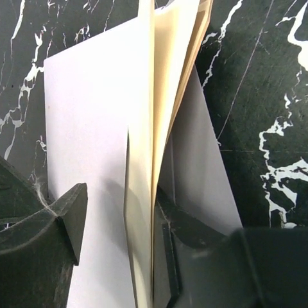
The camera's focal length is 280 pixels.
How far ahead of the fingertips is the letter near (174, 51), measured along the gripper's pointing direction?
~0.025 metres
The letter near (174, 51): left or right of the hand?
Right
